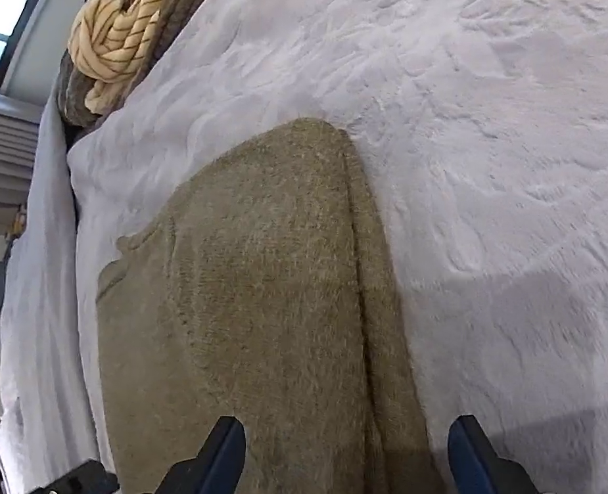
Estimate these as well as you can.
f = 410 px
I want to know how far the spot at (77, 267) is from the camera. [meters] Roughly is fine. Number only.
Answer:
0.53
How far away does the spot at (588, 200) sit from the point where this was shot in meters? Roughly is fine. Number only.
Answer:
0.09
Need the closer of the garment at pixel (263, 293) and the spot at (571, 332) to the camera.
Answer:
spot at (571, 332)
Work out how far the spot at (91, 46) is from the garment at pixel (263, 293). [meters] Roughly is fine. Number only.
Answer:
0.49
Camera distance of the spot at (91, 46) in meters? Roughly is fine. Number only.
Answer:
0.44
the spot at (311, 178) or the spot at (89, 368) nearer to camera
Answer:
spot at (311, 178)
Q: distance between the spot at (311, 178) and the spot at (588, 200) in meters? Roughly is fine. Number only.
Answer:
0.10
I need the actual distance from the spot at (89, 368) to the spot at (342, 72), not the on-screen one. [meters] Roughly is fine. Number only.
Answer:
0.45
